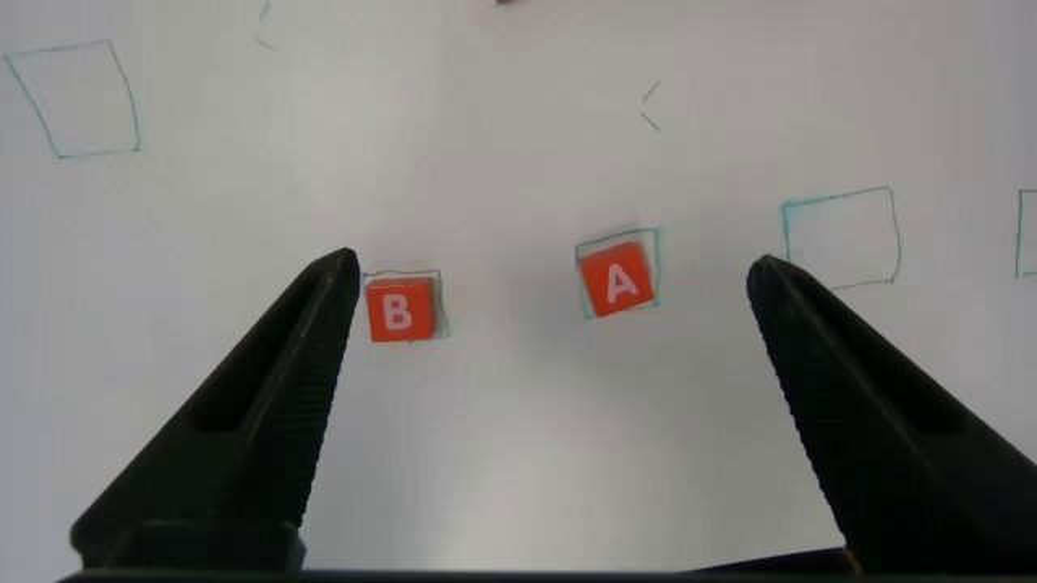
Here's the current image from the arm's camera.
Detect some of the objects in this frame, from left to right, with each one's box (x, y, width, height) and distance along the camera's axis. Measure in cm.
- red letter block: [366, 277, 68, 65]; 25.7 cm
- red letter block: [580, 241, 75, 76]; 25.4 cm

